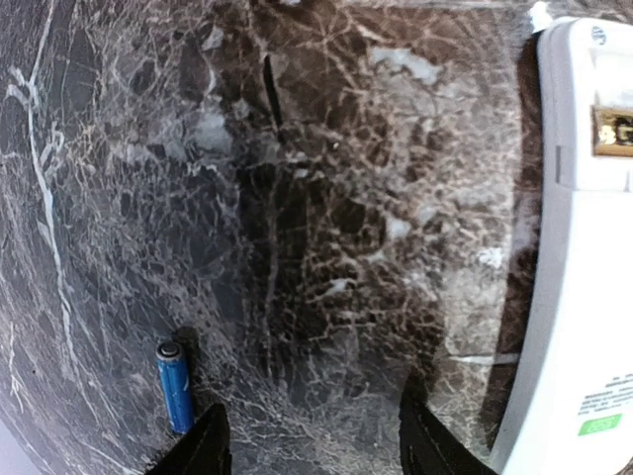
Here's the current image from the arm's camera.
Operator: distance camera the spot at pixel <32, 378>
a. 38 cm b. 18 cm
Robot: b.
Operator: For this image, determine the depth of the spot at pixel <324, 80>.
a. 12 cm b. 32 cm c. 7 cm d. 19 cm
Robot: c.
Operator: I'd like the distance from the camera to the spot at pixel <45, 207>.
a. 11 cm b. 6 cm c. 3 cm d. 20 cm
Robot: a.
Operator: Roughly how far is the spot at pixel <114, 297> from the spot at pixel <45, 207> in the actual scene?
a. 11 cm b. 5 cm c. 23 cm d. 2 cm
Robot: b.
